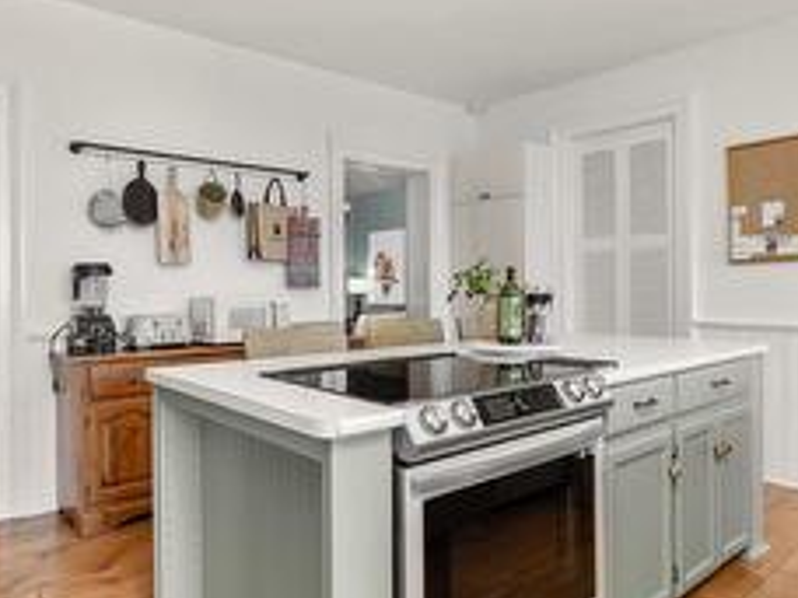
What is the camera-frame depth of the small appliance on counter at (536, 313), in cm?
271.3
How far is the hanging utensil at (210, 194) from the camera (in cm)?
389.1
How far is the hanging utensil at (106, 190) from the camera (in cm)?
351.3
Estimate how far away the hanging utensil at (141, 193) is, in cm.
360.9
